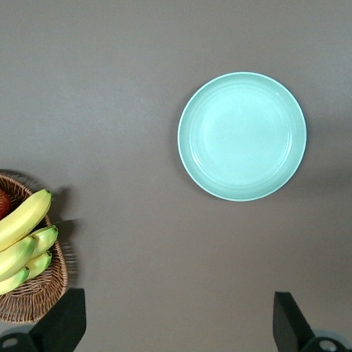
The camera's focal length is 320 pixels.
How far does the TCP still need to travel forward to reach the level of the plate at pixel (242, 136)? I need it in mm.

Roughly 360 millimetres ahead of the tips.

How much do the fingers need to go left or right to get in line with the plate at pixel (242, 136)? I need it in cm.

Roughly 7.8 centimetres to the right for the plate at pixel (242, 136).

